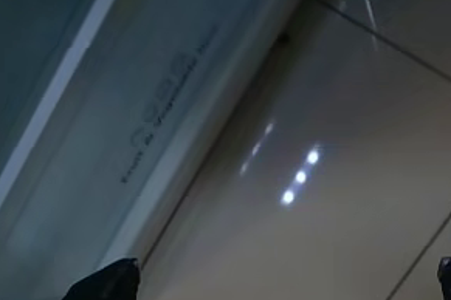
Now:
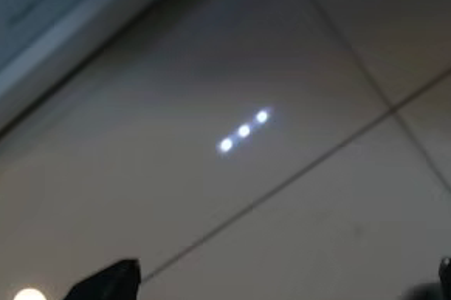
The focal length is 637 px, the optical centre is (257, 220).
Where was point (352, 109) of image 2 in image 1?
out of view
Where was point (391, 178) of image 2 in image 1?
out of view
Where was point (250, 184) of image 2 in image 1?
[399, 245]
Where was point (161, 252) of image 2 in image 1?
out of view
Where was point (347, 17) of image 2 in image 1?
[434, 48]
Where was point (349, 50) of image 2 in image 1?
[448, 78]
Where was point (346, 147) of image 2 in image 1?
out of view
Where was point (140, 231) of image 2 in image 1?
out of view
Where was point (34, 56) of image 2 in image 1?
[148, 201]
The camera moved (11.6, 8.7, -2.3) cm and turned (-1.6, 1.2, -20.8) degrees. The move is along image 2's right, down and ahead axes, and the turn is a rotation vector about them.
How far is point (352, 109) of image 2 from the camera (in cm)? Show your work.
Match in image 1: out of view, so can't triangulate
Depth ≈ 61.7 cm
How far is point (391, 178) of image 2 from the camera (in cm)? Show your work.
Match in image 1: out of view, so can't triangulate
Depth ≈ 60.6 cm
